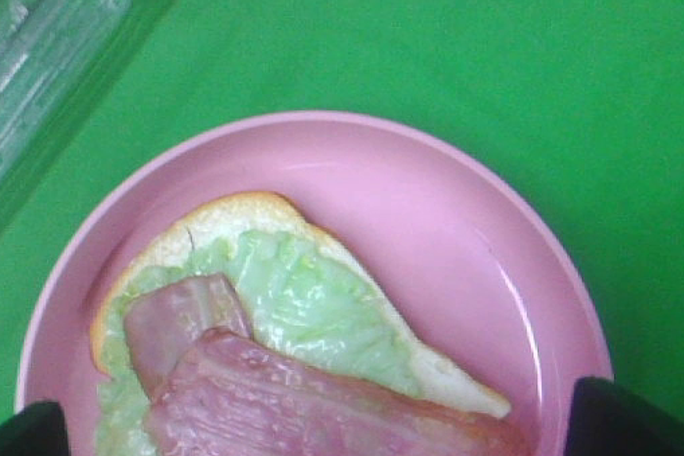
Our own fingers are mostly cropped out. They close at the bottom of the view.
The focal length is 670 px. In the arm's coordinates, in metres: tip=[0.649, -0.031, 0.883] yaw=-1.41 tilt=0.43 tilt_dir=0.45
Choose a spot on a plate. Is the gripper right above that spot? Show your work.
Plate: pixel (468, 261)
Going straight down, the gripper lands at: (339, 369)
Error right in the image ≈ 0.047 m
Error up in the image ≈ 0.039 m
Image right, in the arm's axes = (cos(yaw), sin(yaw)) = (cos(-1.41), sin(-1.41)) = (0.160, -0.987)
Image up, in the arm's axes = (-sin(yaw), cos(yaw)) = (0.987, 0.160)
Move = error right × image right + error up × image up = 0.047 × (0.160, -0.987) + 0.039 × (0.987, 0.160) = (0.046, -0.040) m
Goal = tip + move = (0.649, -0.031) + (0.046, -0.040) = (0.695, -0.071) m
Length of the move = √(0.046² + (-0.040)²) = 0.061 m
Lined up (within 0.02 m)? 0.061 ≥ 0.02, so no
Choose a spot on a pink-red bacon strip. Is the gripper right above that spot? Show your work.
Pink-red bacon strip: pixel (243, 414)
Going straight down, the gripper lands at: (339, 369)
Error right in the image ≈ -0.033 m
Error up in the image ≈ -0.016 m
Image right, in the arm's axes = (cos(yaw), sin(yaw)) = (cos(-1.41), sin(-1.41)) = (0.160, -0.987)
Image up, in the arm's axes = (-sin(yaw), cos(yaw)) = (0.987, 0.160)
Move = error right × image right + error up × image up = -0.033 × (0.160, -0.987) + (-0.016) × (0.987, 0.160) = (-0.021, 0.030) m
Goal = tip + move = (0.649, -0.031) + (-0.021, 0.030) = (0.628, -0.001) m
Length of the move = √((-0.021)² + 0.030²) = 0.037 m
Lined up (within 0.02 m)? 0.037 ≥ 0.02, so no
